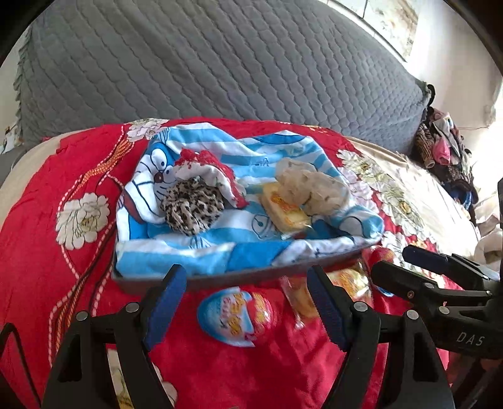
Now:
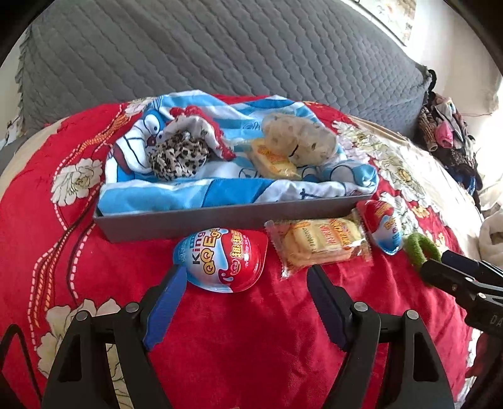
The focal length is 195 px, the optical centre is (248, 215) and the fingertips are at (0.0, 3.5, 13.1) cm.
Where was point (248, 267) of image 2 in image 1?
[270, 328]
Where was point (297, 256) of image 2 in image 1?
[309, 310]
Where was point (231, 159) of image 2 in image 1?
[244, 207]
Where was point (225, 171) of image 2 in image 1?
[239, 222]
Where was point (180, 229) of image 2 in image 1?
[201, 288]
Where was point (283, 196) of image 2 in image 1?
[299, 256]
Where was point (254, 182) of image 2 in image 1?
[273, 246]
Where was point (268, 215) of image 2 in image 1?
[284, 274]
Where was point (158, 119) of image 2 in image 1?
[165, 153]
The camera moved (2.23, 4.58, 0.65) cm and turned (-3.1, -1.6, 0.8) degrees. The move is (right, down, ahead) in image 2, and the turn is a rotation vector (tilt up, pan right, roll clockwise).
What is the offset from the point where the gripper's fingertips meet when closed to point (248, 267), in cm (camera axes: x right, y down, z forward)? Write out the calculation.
Same point in image 1: (270, 328)
Lens distortion: too large to triangulate
Depth by eye: about 13.6 cm
Right of the camera: about 0.0 cm
Down from the camera: about 3.8 cm
From the fingertips = (right, down, depth) - fingertips = (0.0, 3.8, 13.6) - (0.0, 3.5, 13.1) = (0.0, 0.3, 0.5) cm
Between the fingers? yes
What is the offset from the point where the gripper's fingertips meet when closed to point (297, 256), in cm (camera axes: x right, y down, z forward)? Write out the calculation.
Same point in image 1: (309, 310)
Lens distortion: too large to triangulate
Depth by eye: about 15.8 cm
Right of the camera: about 4.2 cm
Down from the camera: about 3.5 cm
From the fingertips = (right, down, depth) - fingertips = (4.2, 3.5, 15.8) - (0.0, 3.5, 13.1) = (4.2, 0.0, 2.7) cm
Between the fingers? no
